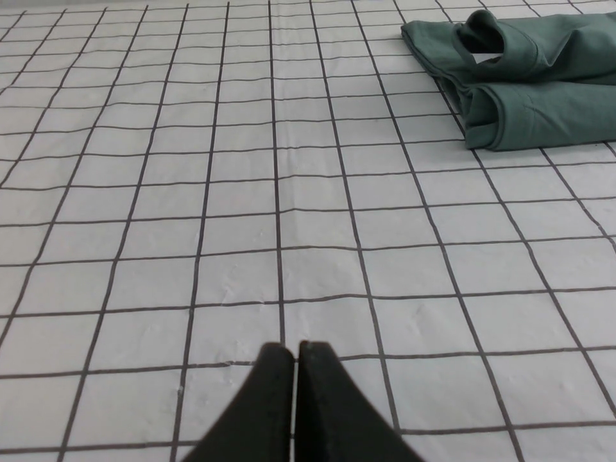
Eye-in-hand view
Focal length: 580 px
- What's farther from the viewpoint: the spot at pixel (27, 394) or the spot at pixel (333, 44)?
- The spot at pixel (333, 44).
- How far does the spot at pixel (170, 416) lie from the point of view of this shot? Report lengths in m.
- 0.259 m.
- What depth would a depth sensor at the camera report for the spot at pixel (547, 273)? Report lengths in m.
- 0.331 m.
